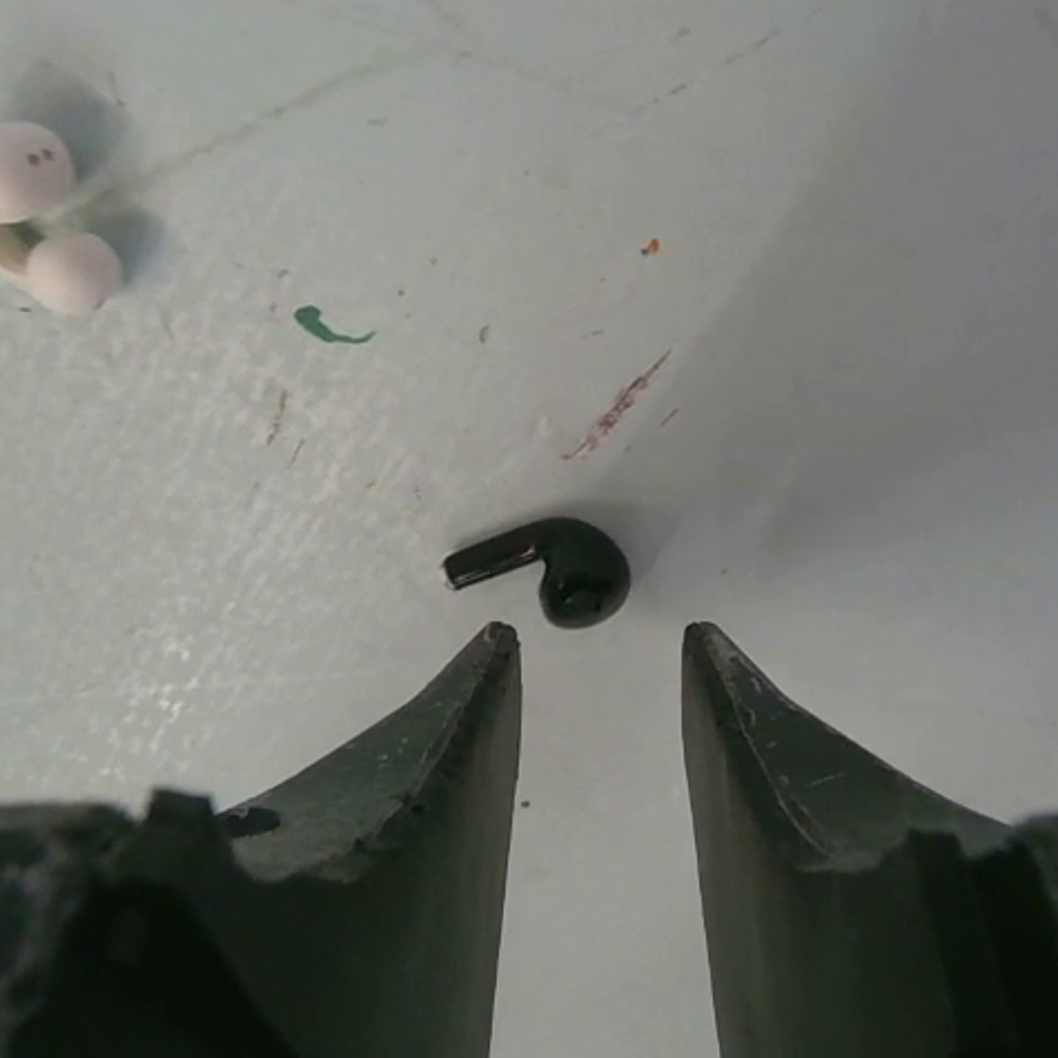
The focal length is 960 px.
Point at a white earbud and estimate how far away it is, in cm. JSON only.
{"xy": [5, 177], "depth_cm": 13.0}
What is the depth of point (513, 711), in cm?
13.0
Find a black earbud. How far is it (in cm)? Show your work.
Pixel: (589, 573)
Edges: (482, 541), (627, 594)
Size in the image = √((627 − 482)² + (594 − 541)²) = 154 px
Real size ≈ 2.6 cm
Depth = focal length × real size / size in the image = 960 × 2.6 / 154 = 16.2 cm
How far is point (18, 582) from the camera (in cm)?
17.8
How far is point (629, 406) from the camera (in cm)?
14.8
